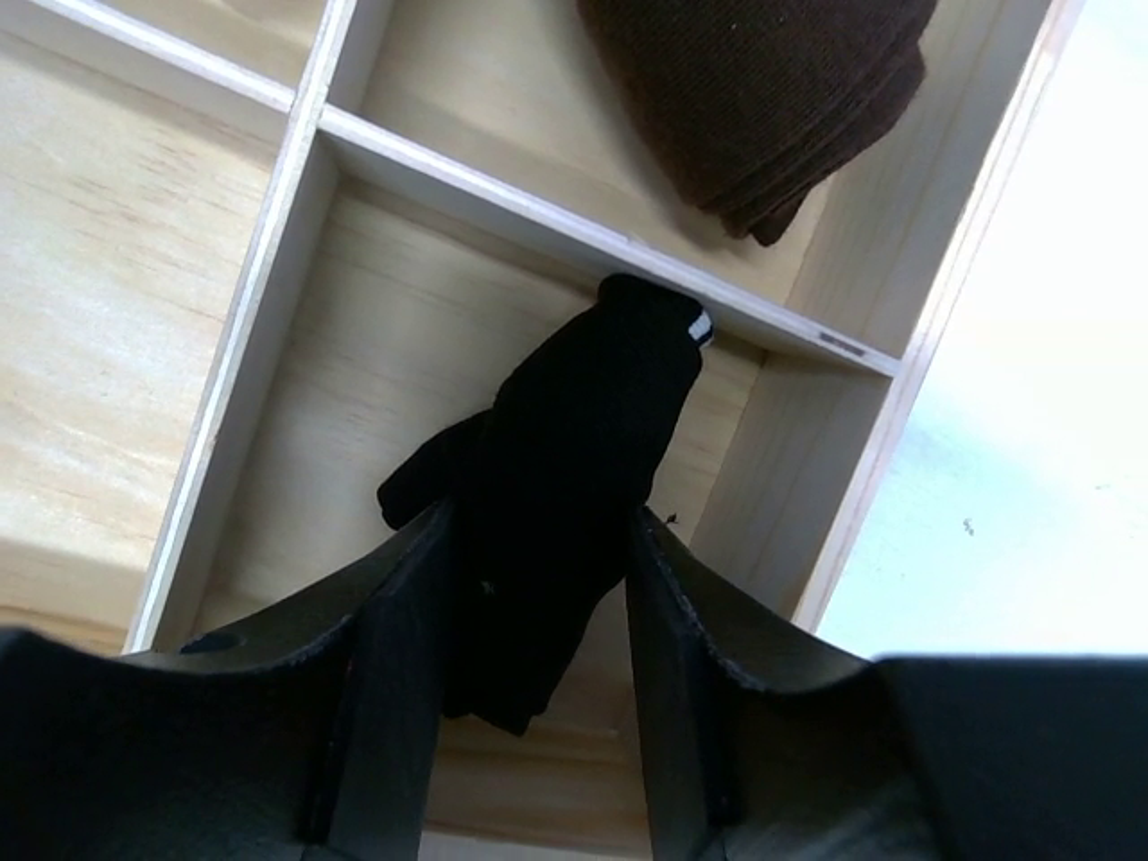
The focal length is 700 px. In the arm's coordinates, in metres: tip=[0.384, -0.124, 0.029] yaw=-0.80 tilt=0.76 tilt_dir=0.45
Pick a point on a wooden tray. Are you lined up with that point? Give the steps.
Wooden tray: at (522, 201)
Going straight down, the gripper lands at: (543, 518)
Error right in the image ≈ -0.009 m
Error up in the image ≈ 0.062 m
Image right, in the arm's axes = (cos(yaw), sin(yaw)) = (cos(-0.80), sin(-0.80)) = (0.697, -0.717)
Image up, in the arm's axes = (-sin(yaw), cos(yaw)) = (0.717, 0.697)
Move = error right · image right + error up · image up = -0.009 · (0.697, -0.717) + 0.062 · (0.717, 0.697) = (0.038, 0.050) m
New position = tip + move = (0.384, -0.124) + (0.038, 0.050) = (0.422, -0.074) m
Length of the move = √(0.038² + 0.050²) = 0.063 m
Lined up (within 0.02 m)? 0.063 ≥ 0.02, so no
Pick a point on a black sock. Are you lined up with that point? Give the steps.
Black sock: at (578, 422)
Going straight down, the gripper lands at: (543, 518)
Error right in the image ≈ 0.003 m
Error up in the image ≈ 0.023 m
Image right, in the arm's axes = (cos(yaw), sin(yaw)) = (cos(-0.80), sin(-0.80)) = (0.697, -0.717)
Image up, in the arm's axes = (-sin(yaw), cos(yaw)) = (0.717, 0.697)
Move = error right · image right + error up · image up = 0.003 · (0.697, -0.717) + 0.023 · (0.717, 0.697) = (0.019, 0.014) m
New position = tip + move = (0.384, -0.124) + (0.019, 0.014) = (0.403, -0.110) m
Length of the move = √(0.019² + 0.014²) = 0.024 m
Lined up (within 0.02 m)? 0.024 ≥ 0.02, so no
